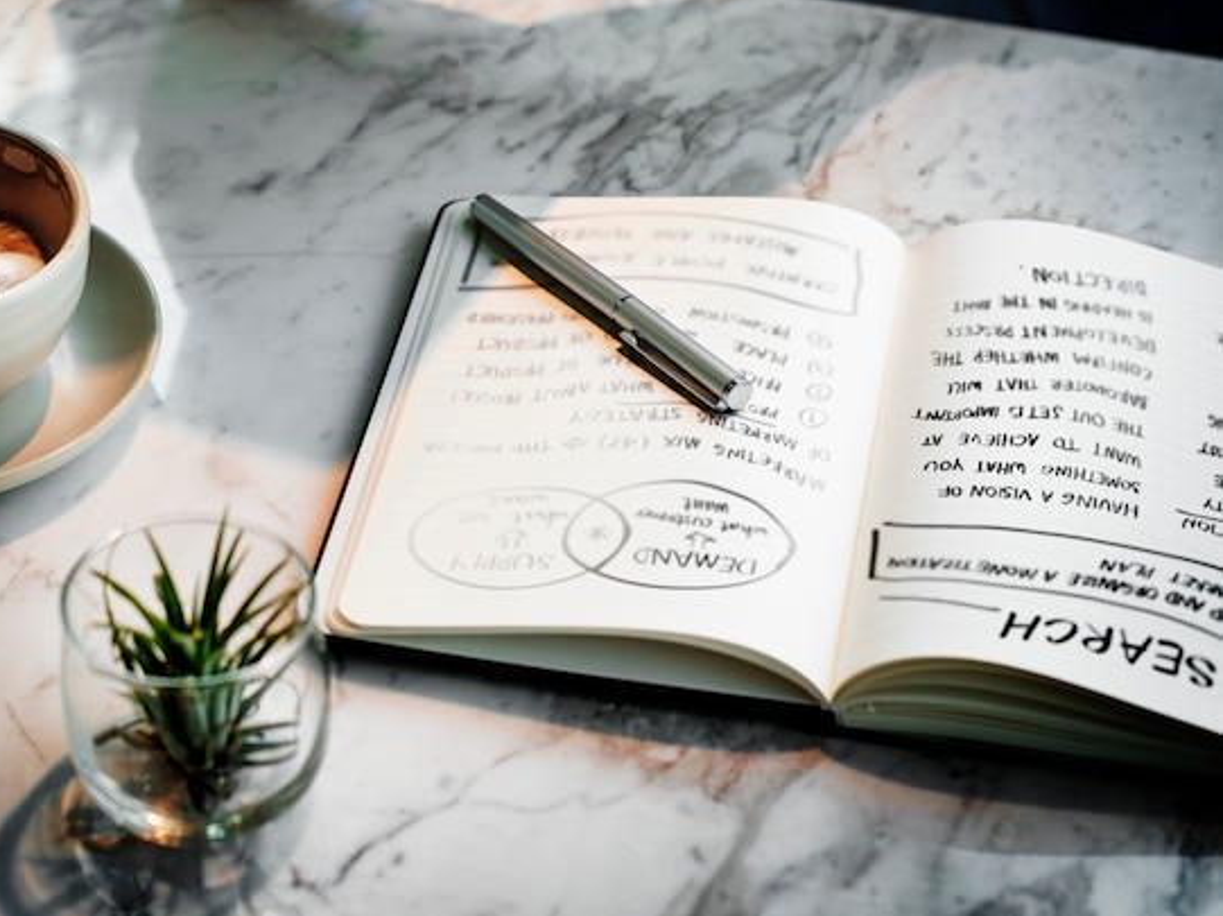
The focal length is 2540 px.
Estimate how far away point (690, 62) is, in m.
1.021
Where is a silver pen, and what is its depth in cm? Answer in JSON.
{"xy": [616, 310], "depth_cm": 83.0}
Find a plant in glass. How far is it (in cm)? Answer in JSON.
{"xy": [193, 677], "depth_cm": 67.0}
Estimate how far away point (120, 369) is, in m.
0.812
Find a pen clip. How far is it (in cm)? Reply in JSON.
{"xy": [670, 372], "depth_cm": 81.0}
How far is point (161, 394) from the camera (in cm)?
82.5
